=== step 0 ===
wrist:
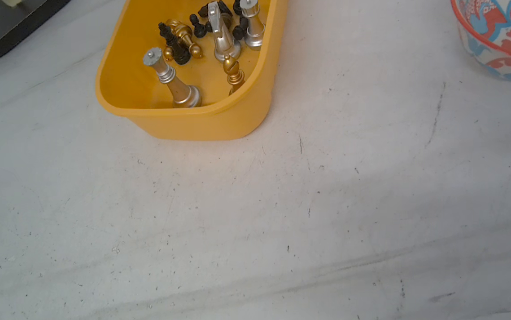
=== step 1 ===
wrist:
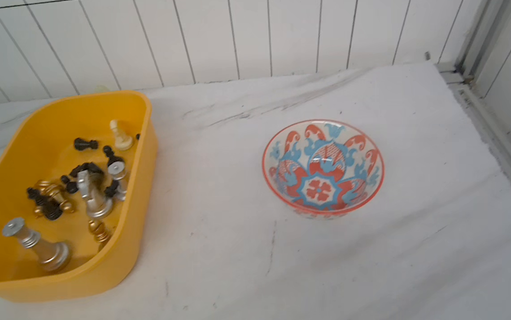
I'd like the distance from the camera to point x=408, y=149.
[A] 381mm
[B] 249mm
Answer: [A]
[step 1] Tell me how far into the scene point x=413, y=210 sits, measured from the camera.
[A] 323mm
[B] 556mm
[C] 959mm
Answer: [A]
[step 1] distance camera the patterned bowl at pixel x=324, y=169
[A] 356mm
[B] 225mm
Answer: [A]
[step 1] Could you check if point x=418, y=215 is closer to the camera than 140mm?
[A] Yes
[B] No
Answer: [B]
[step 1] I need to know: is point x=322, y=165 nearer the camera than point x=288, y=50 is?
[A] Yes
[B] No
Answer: [A]
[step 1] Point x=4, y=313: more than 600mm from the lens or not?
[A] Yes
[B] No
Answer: [B]
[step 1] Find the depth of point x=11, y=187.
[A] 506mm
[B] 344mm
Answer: [B]
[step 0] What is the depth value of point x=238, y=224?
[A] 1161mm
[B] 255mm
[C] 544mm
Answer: [B]
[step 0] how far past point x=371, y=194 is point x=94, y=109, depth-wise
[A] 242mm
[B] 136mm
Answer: [B]
